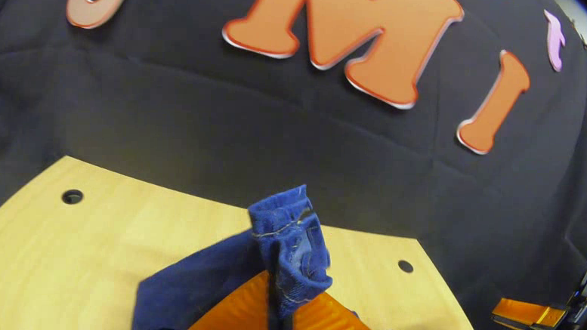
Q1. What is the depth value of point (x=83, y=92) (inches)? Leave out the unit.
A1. 12.9

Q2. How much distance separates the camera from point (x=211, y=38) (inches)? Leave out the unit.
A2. 12.2

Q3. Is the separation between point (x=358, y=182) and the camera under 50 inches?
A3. Yes

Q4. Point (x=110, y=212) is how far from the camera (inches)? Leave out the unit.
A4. 15.2

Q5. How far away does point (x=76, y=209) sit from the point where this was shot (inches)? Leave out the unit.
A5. 13.4

